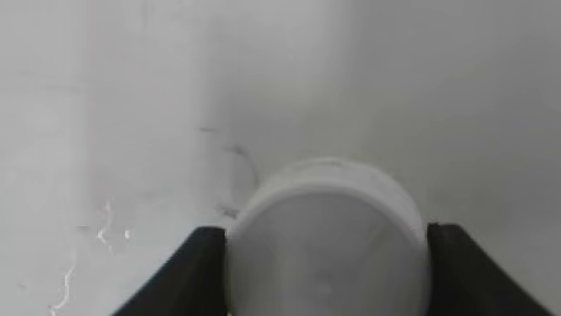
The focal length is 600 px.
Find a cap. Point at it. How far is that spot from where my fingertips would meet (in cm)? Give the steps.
Where the fingertips would meet: pixel (328, 271), depth ≈ 12.1 cm
Cap: pixel (328, 267), depth ≈ 10.6 cm
Forward = object depth − fingertip depth = 10.6 − 12.1 = -1.5 cm
Right of the fingertips ≈ 0.0 cm
Down from the fingertips ≈ -0.4 cm
Distance = √(forward² + right² + down²) = √((-1.5)² + 0.0² + (-0.4)²) = 1.6 cm
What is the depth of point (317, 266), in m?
0.107
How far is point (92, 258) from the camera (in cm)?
14.1
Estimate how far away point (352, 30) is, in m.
0.128
